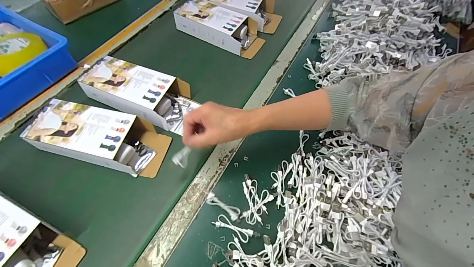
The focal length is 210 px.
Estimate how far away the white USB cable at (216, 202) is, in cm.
37.3
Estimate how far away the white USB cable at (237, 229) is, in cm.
36.1
